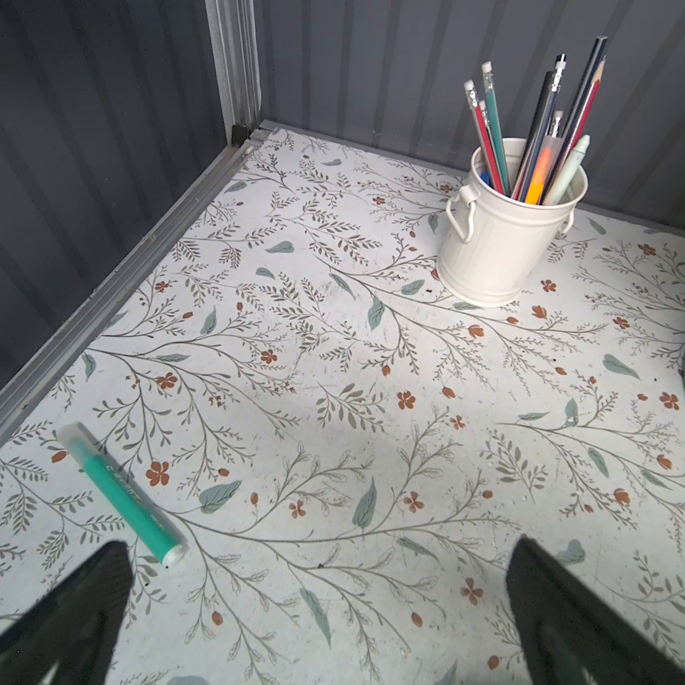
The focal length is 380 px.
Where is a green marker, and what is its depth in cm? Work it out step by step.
Pixel: (136, 510)
Opposite edges: (66, 426), (178, 560)
Span in pixels = sqrt((178 - 66)^2 + (560 - 426)^2) = 175 px
Real span ≈ 13.5 cm
Depth = focal length * real span / span in pixels = 380 * 13.5 / 175 = 29.3 cm
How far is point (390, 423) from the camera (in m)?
0.322
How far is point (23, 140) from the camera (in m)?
0.323
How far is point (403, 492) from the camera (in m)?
0.292
